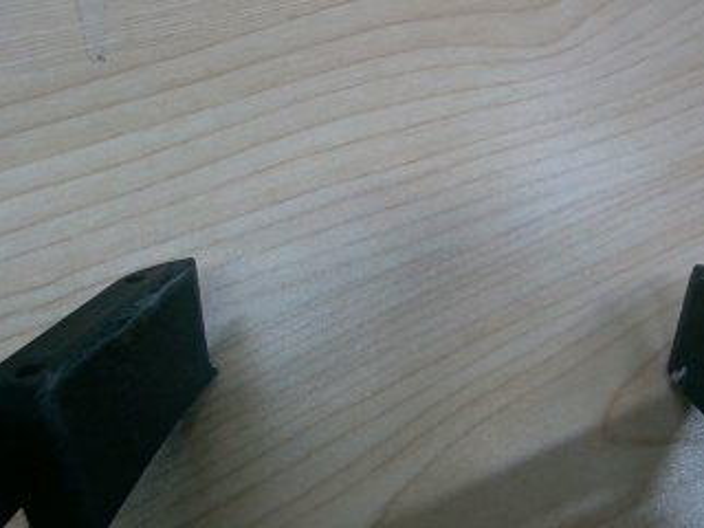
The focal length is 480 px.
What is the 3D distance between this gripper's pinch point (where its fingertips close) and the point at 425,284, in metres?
0.008

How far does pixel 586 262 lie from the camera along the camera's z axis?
0.341 feet

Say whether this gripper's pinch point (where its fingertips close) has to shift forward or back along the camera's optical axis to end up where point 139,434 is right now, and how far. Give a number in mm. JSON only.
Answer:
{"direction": "back", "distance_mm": 42}

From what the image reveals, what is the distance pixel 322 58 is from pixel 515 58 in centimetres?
5.4

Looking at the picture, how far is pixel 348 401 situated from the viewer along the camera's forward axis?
0.099 metres

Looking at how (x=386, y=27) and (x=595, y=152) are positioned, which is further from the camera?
(x=386, y=27)

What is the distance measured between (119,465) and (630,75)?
146 millimetres

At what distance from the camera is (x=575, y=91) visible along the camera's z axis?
12.4cm

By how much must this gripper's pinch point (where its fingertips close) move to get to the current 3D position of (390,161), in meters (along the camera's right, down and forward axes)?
(-0.010, -0.033, 0.007)

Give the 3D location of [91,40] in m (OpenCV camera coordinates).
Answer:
(-0.075, -0.064, 0.144)

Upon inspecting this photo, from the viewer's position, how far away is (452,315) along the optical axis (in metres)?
0.104

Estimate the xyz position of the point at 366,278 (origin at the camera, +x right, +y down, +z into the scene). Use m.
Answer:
(0.003, 0.003, 0.108)

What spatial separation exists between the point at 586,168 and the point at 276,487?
0.101 m

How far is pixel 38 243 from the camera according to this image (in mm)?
117

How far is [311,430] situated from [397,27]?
0.367 feet

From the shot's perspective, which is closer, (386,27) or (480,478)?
(480,478)

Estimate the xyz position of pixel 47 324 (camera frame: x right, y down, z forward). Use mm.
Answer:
(-65, 13, 108)

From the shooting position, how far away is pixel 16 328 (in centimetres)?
11.0

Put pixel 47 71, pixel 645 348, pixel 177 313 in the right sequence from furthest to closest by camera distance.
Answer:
pixel 47 71, pixel 645 348, pixel 177 313

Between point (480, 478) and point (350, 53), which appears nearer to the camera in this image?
point (480, 478)

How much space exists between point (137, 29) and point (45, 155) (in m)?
0.047

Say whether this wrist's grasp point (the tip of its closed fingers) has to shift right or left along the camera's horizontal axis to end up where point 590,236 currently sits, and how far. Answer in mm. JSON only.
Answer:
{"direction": "right", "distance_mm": 36}

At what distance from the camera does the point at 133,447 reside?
0.069 metres

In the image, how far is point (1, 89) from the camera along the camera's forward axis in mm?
138

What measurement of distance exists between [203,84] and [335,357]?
84 millimetres

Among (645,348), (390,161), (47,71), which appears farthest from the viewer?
(47,71)

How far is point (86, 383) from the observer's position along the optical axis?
0.200 feet
